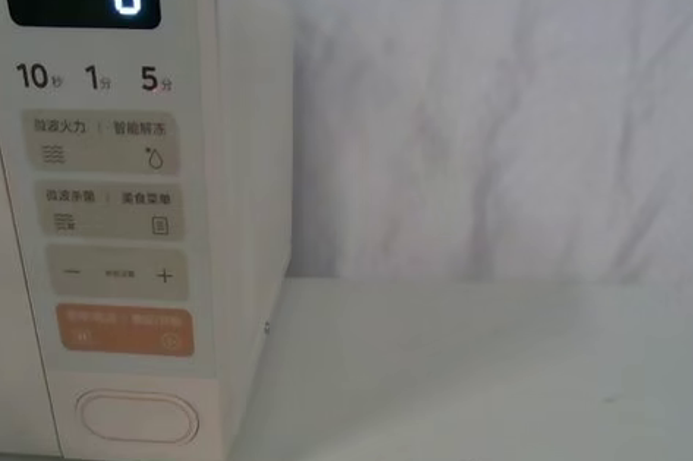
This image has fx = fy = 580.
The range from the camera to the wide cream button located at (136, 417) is 26.6 centimeters.
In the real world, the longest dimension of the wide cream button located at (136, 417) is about 5.7 centimeters.
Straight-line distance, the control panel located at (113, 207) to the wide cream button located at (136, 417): 10.1 centimeters.
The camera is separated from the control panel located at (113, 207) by 22.3 centimeters.
